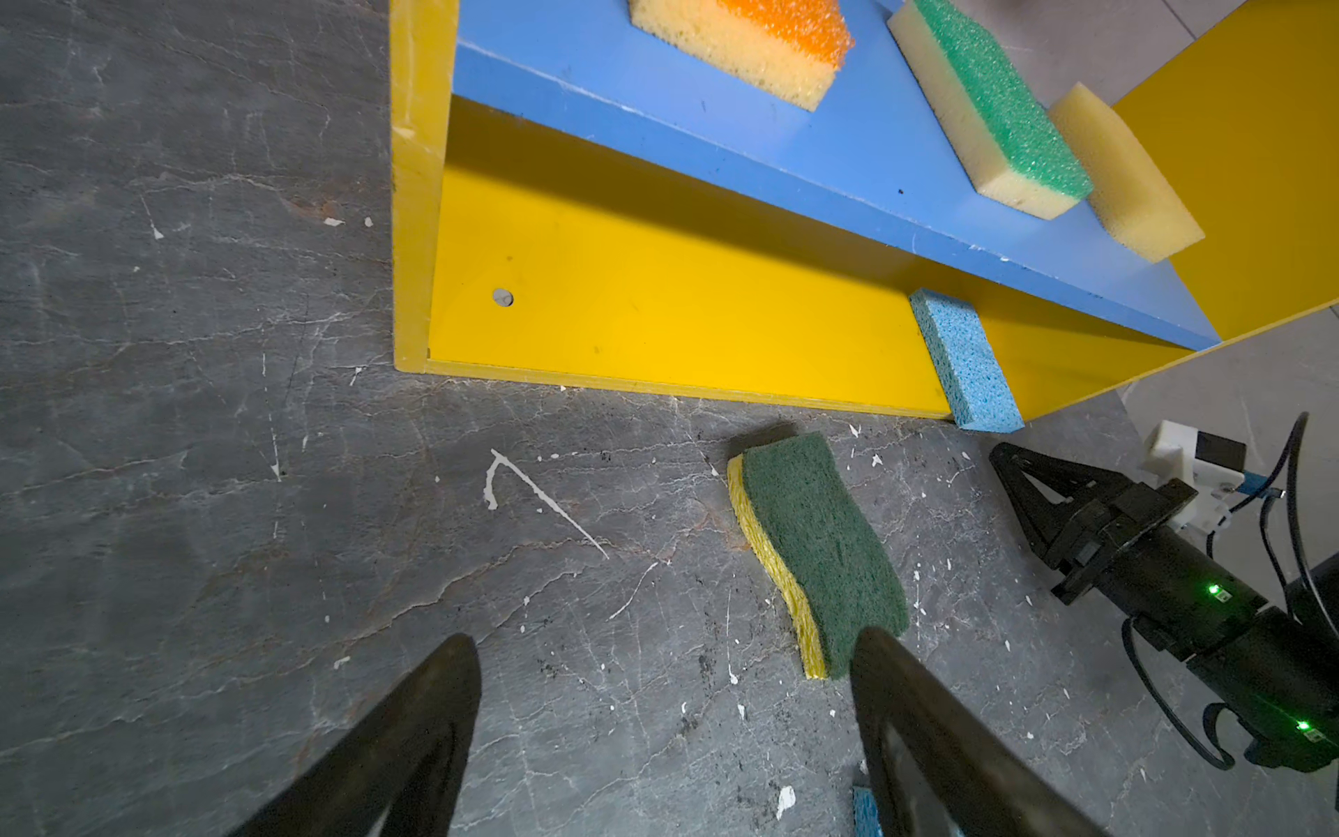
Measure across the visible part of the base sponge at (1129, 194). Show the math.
Actual span: about 11.8 cm
Opposite edges: (1062, 98), (1171, 254)
Span in the image = sqrt((1171 - 1062)^2 + (254 - 98)^2) = 190 px
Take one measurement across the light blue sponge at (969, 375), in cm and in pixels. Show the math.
Actual span: about 12.0 cm
Opposite edges: (936, 293), (993, 431)
Span in the image = sqrt((993 - 936)^2 + (431 - 293)^2) = 149 px
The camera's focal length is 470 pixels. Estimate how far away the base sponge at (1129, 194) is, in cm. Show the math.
Depth = focal length * actual span / span in the image = 470 * 11.8 / 190 = 29.2 cm
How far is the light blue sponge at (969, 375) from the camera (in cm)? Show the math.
Depth = focal length * actual span / span in the image = 470 * 12.0 / 149 = 37.9 cm
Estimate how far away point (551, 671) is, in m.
0.188
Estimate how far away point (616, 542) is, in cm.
22.1
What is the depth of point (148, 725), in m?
0.137
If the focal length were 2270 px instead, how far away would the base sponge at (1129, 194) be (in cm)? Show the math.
Depth = focal length * actual span / span in the image = 2270 * 11.8 / 190 = 141.0 cm
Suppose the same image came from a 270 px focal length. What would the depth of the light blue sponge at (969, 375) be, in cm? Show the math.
Depth = focal length * actual span / span in the image = 270 * 12.0 / 149 = 21.7 cm
